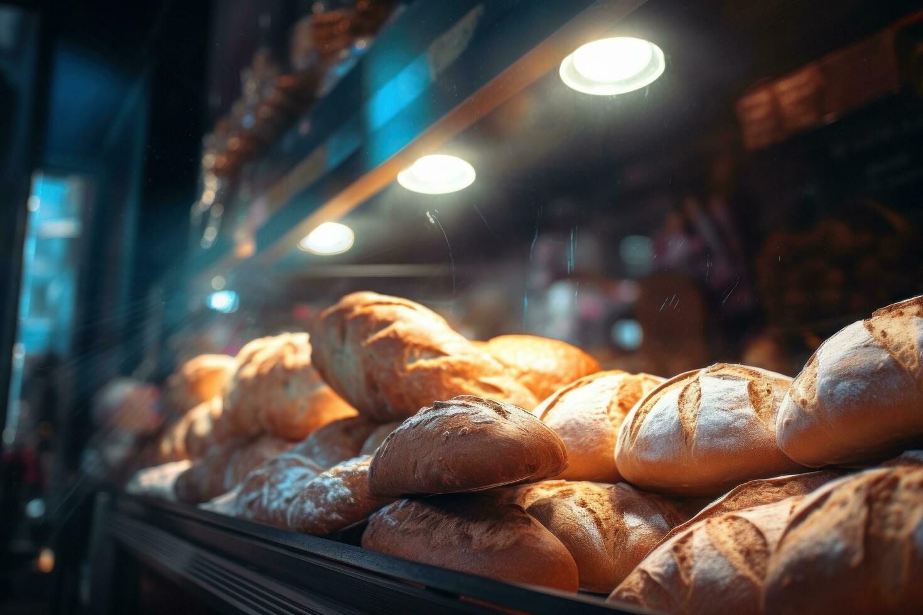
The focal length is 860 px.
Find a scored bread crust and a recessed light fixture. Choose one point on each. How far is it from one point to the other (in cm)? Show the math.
Scored bread crust: pixel (402, 359), depth: about 94.3 cm
Recessed light fixture: pixel (613, 66), depth: about 81.3 cm
Difference across the image: about 35.3 cm
Depth difference = 94.3 - 81.3 = 13.0 cm
Distance = sqrt(difference across the image^2 + depth difference^2) = sqrt(35.3^2 + 13.0^2) = 37.6 cm
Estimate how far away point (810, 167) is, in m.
1.141
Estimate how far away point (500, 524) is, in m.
0.675
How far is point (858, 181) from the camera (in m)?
1.224
